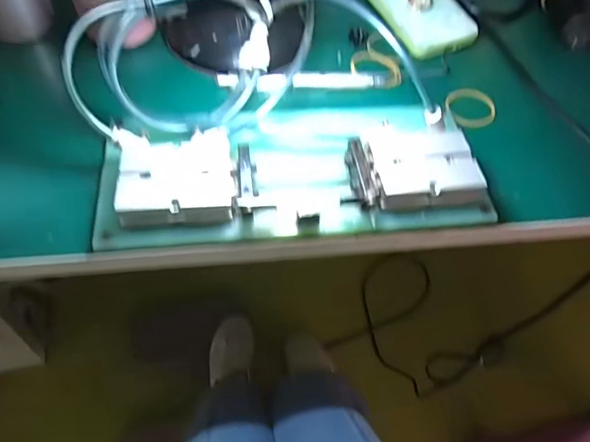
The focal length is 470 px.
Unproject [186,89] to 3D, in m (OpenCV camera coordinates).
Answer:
(-0.094, -0.114, 0.410)

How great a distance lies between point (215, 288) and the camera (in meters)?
1.121

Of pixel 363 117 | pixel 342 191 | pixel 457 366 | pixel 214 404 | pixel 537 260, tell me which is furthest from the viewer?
pixel 537 260

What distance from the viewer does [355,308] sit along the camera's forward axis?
1099 millimetres

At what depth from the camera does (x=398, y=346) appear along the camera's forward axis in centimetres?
102.7

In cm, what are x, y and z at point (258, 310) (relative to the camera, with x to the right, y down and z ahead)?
(-8.6, 21.4, 112.1)

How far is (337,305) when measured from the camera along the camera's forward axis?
1110 mm

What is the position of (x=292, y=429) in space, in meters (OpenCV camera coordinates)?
(-0.002, 0.220, 0.496)

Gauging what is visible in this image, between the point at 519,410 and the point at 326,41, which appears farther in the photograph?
the point at 519,410

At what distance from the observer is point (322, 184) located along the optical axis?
356 millimetres

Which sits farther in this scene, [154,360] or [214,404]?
[154,360]

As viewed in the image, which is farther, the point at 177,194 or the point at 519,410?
the point at 519,410

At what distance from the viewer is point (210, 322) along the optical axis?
3.606ft

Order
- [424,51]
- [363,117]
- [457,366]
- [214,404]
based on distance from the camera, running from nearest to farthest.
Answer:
[363,117] → [424,51] → [214,404] → [457,366]

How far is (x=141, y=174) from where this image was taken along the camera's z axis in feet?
1.046

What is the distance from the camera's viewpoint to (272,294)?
1.136 metres

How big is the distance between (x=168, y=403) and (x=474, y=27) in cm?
92.4

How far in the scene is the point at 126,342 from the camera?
100.8 centimetres

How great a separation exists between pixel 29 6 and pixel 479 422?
958mm

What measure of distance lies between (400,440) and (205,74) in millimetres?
828

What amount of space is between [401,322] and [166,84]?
2.661 feet

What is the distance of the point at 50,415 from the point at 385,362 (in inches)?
26.15

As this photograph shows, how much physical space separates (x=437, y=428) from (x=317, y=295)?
0.378 meters
